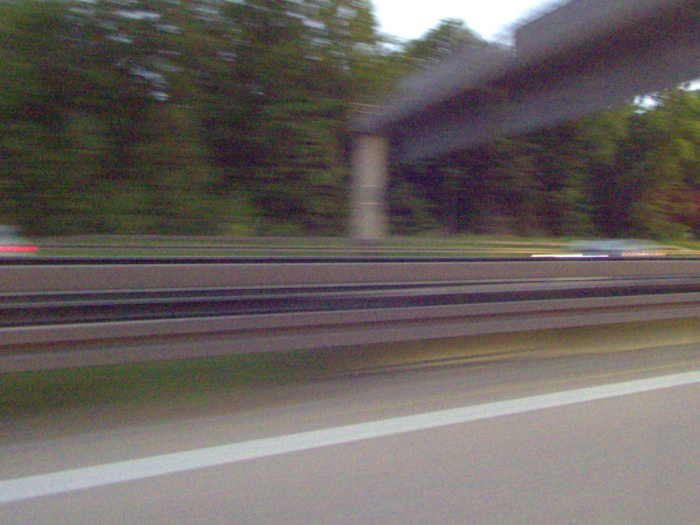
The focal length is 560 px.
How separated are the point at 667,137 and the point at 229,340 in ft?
204

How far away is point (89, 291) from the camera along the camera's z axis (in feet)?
15.2

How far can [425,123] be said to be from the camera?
2783cm

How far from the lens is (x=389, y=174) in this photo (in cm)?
4892

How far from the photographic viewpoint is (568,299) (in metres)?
6.26

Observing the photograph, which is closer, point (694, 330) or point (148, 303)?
point (148, 303)

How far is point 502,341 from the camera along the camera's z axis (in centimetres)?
659

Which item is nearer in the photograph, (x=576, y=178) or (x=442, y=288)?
(x=442, y=288)

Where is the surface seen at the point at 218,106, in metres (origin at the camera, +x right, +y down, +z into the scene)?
(-8.49, -9.84, 37.33)

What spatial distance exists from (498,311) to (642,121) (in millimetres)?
69602

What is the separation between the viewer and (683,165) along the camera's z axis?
200 feet

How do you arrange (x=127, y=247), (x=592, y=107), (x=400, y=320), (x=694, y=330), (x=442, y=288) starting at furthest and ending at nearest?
(x=127, y=247), (x=592, y=107), (x=694, y=330), (x=442, y=288), (x=400, y=320)

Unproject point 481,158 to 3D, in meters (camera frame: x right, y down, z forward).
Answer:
(13.93, -10.45, 57.73)

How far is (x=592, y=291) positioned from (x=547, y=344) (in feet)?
3.28

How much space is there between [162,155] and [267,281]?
31626mm

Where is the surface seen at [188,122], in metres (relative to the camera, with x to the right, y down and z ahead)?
(-9.53, -8.06, 34.25)

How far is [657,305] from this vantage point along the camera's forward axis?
7022mm

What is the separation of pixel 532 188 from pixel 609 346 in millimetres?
48166

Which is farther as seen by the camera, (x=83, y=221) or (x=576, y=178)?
(x=576, y=178)

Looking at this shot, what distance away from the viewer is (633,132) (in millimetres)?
62790

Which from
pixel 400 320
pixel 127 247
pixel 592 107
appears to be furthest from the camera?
pixel 127 247

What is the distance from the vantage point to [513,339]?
21.8 ft

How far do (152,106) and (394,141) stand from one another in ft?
70.2
